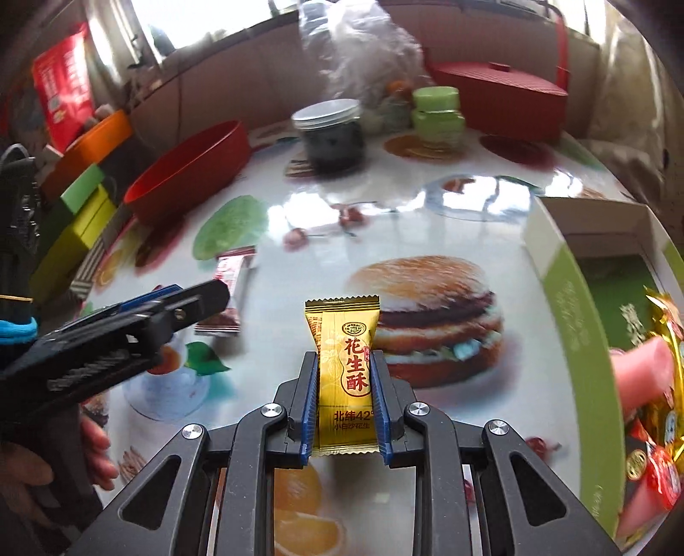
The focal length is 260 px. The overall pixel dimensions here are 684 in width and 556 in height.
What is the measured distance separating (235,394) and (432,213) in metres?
0.182

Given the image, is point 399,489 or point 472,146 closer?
point 399,489

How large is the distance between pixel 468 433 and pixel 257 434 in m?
0.065

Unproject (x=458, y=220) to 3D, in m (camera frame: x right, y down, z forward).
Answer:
(0.085, -0.051, 0.173)

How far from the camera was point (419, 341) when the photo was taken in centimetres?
13.1

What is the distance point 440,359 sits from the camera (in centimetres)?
12.2

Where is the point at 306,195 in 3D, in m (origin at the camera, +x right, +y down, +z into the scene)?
(-0.032, -0.088, 0.231)

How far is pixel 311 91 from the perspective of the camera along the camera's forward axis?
1.262 feet

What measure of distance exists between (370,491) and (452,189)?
218 millimetres

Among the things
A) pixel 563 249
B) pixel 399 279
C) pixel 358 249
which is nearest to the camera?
pixel 563 249

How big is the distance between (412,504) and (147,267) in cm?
32.1

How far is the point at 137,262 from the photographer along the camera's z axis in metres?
0.254

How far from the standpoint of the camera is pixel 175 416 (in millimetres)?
133

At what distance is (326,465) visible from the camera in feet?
0.344

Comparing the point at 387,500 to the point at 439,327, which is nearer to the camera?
the point at 387,500

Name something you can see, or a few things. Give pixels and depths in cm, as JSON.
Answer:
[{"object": "yellow bar", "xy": [344, 364], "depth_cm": 11.0}]

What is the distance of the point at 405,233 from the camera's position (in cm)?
17.6

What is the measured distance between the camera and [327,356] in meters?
0.114
